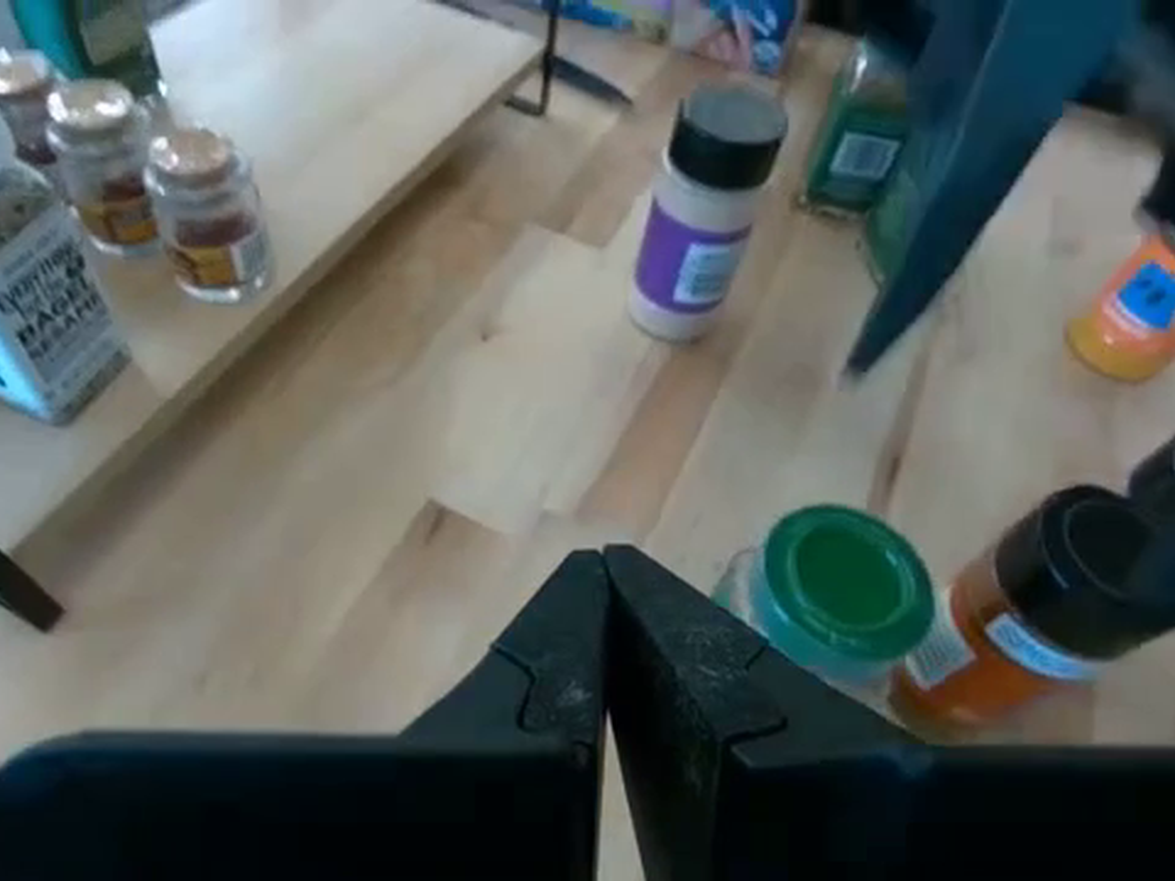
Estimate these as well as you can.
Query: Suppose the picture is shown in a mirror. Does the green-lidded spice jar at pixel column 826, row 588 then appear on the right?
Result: No
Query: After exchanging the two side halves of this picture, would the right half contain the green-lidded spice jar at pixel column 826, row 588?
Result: No
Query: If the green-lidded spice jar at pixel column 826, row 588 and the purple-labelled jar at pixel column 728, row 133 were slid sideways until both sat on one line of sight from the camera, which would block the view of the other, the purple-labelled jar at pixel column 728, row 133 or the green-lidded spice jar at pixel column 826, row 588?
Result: The green-lidded spice jar
